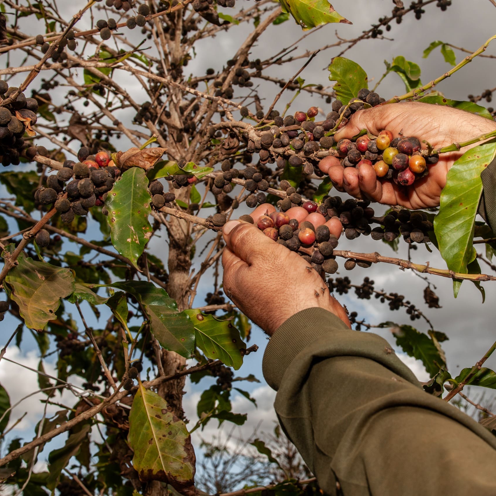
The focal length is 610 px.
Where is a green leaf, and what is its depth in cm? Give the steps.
Pixel: (462, 206)
Endpoints: (455, 296), (478, 145)
Size in pixels = sqrt((478 - 455)^2 + (296 - 145)^2) = 153 px
Physical size ≈ 14.7 cm
Distance = focal length * physical size / size in pixels = 610 * 14.7 / 153 = 58.6 cm
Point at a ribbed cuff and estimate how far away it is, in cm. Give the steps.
Pixel: (296, 340)
Endpoints: (263, 372), (327, 311)
Size in pixels = sqrt((327 - 263)^2 + (372 - 311)^2) = 88 px
Physical size ≈ 8.1 cm
Distance = focal length * physical size / size in pixels = 610 * 8.1 / 88 = 56.1 cm
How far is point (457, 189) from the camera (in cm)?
58.7
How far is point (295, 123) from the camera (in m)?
0.717
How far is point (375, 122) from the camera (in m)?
0.721
